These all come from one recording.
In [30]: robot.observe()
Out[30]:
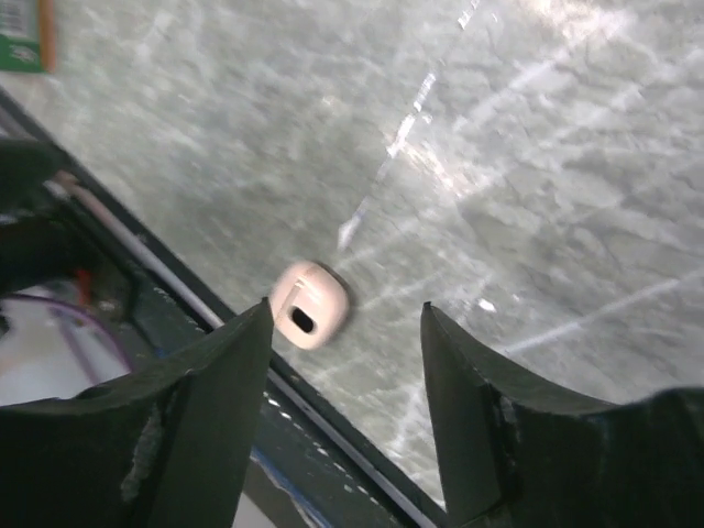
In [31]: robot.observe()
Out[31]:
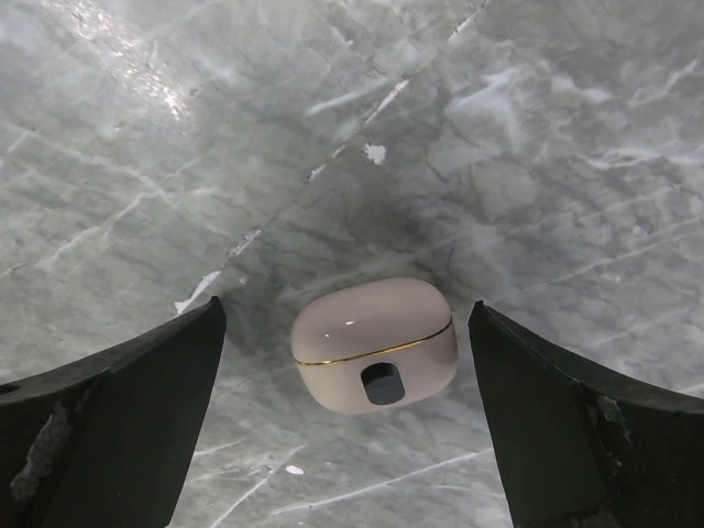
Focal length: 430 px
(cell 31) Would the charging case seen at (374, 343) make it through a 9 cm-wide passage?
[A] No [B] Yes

B

